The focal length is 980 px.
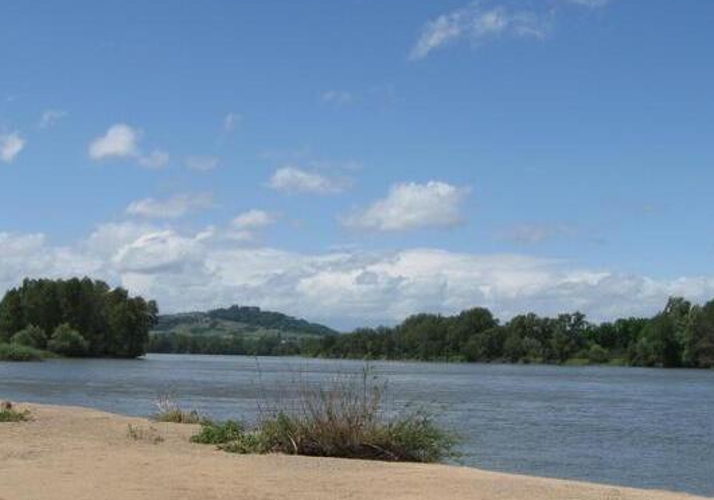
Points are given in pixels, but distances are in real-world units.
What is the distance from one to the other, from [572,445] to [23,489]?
19.3 m

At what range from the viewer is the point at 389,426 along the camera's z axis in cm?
1685

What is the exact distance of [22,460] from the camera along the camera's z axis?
13.5 meters

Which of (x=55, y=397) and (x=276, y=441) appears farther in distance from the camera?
(x=55, y=397)

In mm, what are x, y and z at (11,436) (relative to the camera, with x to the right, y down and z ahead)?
(-6083, 3283, 17019)

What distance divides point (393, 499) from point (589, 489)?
2.93 metres

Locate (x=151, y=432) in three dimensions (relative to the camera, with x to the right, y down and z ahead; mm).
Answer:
(-3961, 3513, 18658)

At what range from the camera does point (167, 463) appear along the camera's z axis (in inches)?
544

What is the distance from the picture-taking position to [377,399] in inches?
649

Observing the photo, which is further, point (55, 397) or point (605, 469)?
point (55, 397)

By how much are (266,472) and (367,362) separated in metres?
6.30

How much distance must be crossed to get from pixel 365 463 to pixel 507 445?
38.9ft

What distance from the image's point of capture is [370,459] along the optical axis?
16271 millimetres

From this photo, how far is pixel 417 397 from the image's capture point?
1838 inches

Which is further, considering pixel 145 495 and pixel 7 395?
pixel 7 395

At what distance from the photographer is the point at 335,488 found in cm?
1174

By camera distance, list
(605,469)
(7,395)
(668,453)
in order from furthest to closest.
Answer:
(7,395)
(668,453)
(605,469)

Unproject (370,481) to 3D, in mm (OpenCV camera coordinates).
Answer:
(172, 2983, 12476)

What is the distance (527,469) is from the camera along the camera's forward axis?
68.4 ft

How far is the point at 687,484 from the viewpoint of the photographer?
20470 millimetres

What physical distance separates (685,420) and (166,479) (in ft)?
102

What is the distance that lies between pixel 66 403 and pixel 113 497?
28.1m

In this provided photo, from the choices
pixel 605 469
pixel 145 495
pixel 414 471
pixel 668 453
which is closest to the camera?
pixel 145 495
